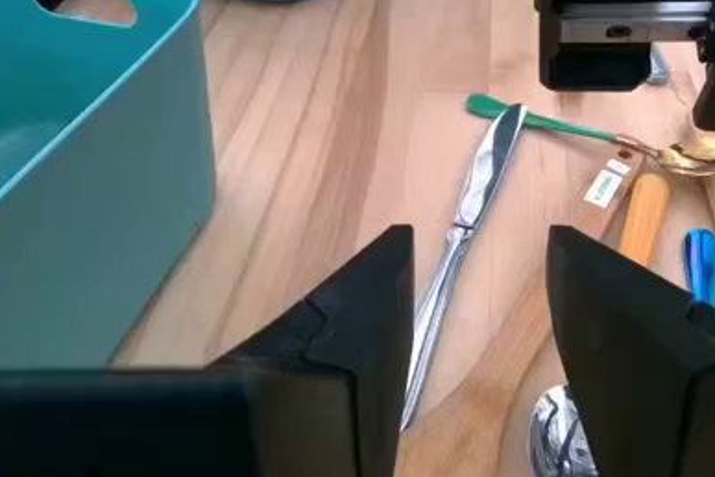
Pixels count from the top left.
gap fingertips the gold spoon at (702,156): 25.2 centimeters
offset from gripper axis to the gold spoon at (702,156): right 13.6 centimeters; down 5.6 centimeters
